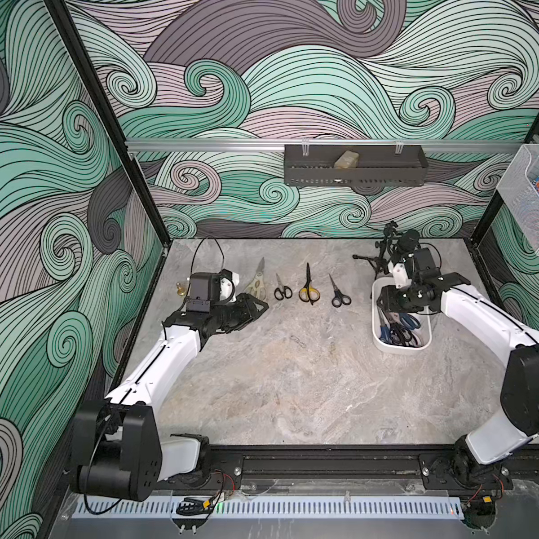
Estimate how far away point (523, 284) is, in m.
1.02
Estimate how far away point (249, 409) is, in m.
0.84
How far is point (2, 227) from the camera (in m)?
0.61
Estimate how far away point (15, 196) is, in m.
0.63
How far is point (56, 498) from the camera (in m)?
0.72
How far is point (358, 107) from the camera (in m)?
0.90
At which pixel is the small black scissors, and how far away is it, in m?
(281, 292), 1.082 m
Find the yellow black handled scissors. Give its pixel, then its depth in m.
(308, 292), 1.073 m
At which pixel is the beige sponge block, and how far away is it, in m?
(348, 159), 0.927 m
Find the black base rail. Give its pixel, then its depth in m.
(534, 470), 0.762 m
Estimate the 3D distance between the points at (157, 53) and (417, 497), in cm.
120.9
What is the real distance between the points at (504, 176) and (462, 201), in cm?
21.0
